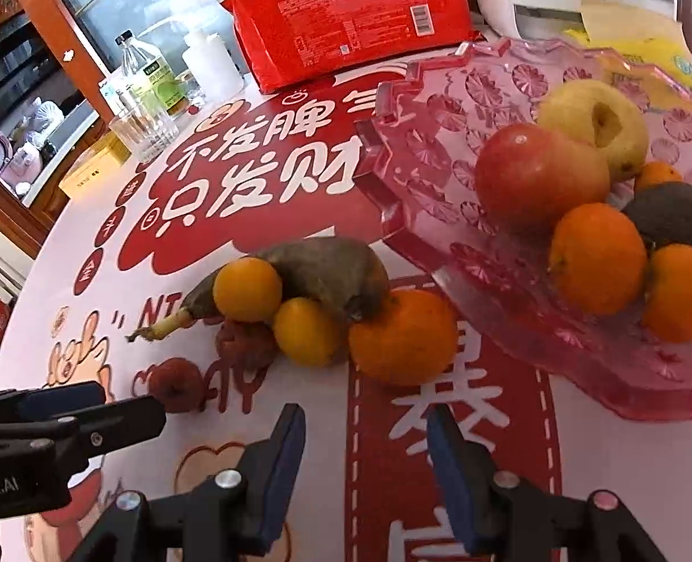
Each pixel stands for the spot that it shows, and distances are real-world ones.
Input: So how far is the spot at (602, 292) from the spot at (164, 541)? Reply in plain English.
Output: Straight-line distance, the spot at (602, 292) to the spot at (164, 541): 0.157 m.
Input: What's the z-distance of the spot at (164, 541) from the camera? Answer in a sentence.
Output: The distance between the lens and the spot at (164, 541) is 0.058 m.
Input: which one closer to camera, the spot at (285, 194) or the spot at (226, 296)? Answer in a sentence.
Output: From the camera's viewpoint, the closer of the spot at (285, 194) and the spot at (226, 296) is the spot at (226, 296).
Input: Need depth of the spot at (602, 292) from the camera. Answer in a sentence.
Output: Along the camera's viewing axis, the spot at (602, 292) is 0.101 m out.
